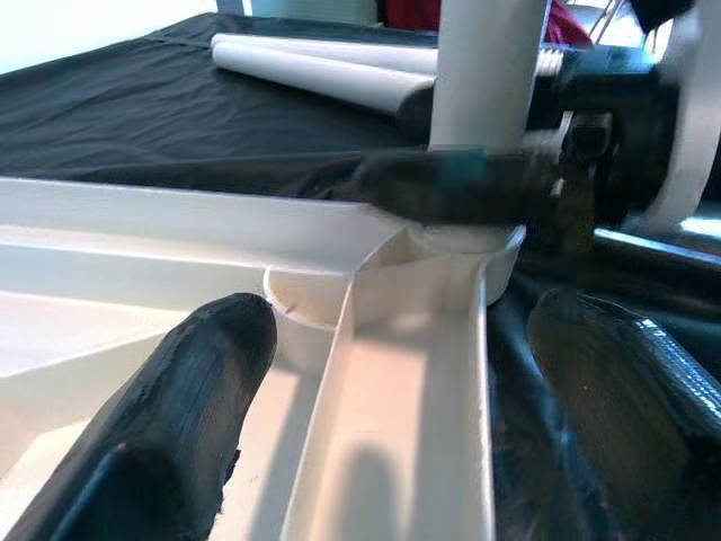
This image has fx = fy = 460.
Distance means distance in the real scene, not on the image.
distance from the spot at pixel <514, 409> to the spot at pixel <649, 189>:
0.102m.
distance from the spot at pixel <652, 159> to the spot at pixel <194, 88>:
0.497m.
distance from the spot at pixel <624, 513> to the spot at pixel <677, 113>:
0.116m.
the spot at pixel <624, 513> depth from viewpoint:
0.071m.
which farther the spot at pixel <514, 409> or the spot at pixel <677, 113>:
The spot at pixel <514, 409>.
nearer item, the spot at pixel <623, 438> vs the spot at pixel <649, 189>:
The spot at pixel <623, 438>.
